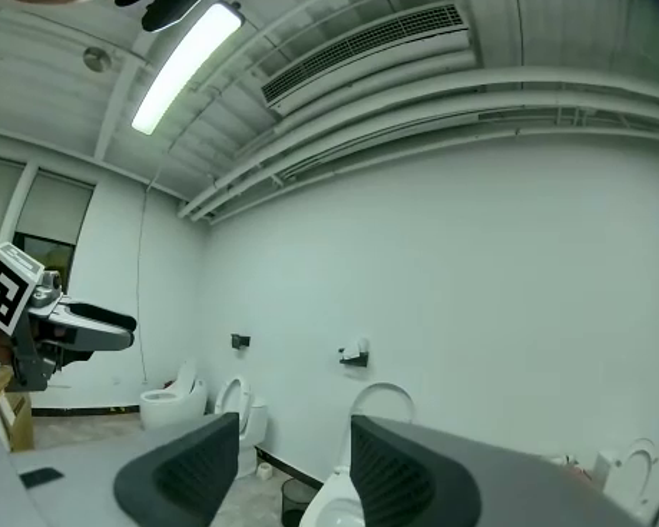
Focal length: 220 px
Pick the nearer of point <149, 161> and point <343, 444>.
Point <343, 444>.
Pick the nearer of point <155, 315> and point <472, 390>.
Point <472, 390>.
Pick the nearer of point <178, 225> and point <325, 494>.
Point <325, 494>.
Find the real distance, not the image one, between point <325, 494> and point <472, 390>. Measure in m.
0.93 m.
